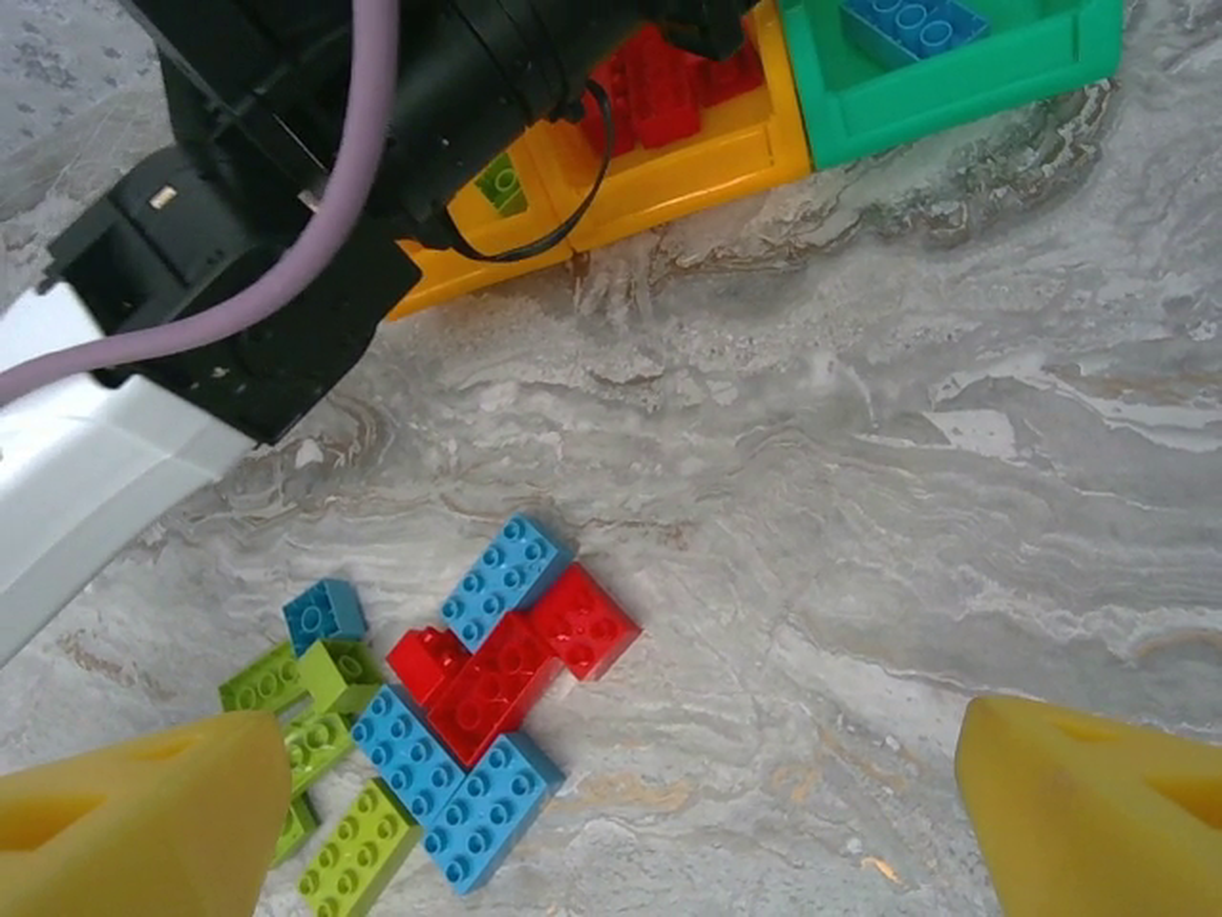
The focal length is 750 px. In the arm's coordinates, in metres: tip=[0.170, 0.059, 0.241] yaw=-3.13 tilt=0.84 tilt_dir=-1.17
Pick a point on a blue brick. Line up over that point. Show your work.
Blue brick: pixel (516, 778)
Spot straight below the gripper: (854, 711)
Gap right in the image ≈ -0.140 m
Gap up in the image ≈ -0.024 m
Image right, in the arm's axes = (cos(yaw), sin(yaw)) = (cos(-3.13), sin(-3.13)) = (-1.000, -0.012)
Image up, in the arm's axes = (-sin(yaw), cos(yaw)) = (0.012, -1.000)
Move = gap right × image right + gap up × image up = -0.140 × (-1.000, -0.012) + (-0.024) × (0.012, -1.000) = (0.140, 0.026) m
Target = tip + move = (0.170, 0.059) + (0.140, 0.026) = (0.310, 0.085) m
Length of the move = √(0.140² + 0.026²) = 0.142 m
Already lined up (within 0.02 m)? 0.142 ≥ 0.02, so no
